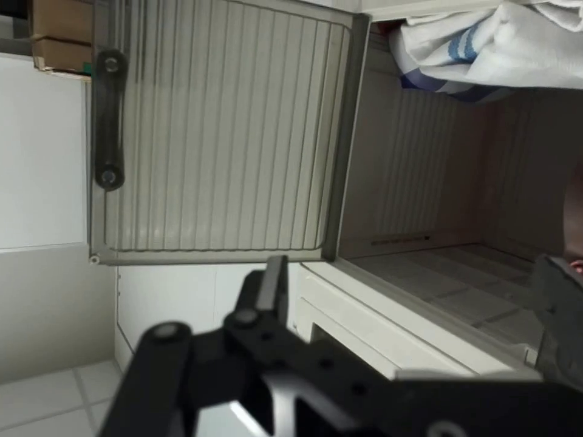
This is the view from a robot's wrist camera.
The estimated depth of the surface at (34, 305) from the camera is 2.42 m.
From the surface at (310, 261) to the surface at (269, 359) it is 0.29 m.
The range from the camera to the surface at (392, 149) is 0.45 m.
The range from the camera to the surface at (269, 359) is 0.10 m.
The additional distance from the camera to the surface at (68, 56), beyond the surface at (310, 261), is 1.63 m.
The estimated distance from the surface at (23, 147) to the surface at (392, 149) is 2.22 m.
